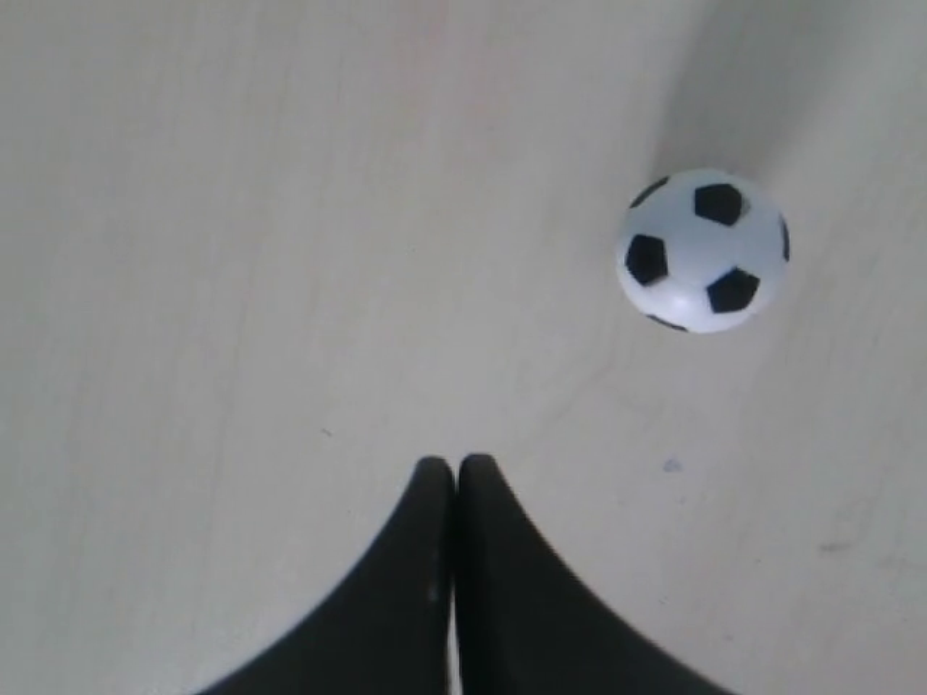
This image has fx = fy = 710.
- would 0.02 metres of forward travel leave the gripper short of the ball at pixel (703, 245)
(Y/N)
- Y.
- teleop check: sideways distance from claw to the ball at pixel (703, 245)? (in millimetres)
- It comes to 48 millimetres right.
